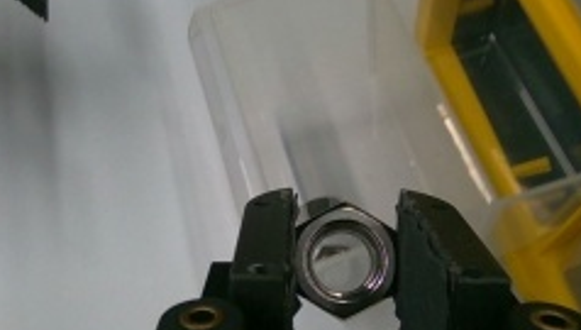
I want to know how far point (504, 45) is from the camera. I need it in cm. 27.0 cm
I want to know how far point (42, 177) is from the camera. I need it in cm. 30.6 cm
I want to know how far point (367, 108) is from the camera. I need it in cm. 30.1 cm
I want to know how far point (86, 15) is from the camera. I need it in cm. 36.1 cm
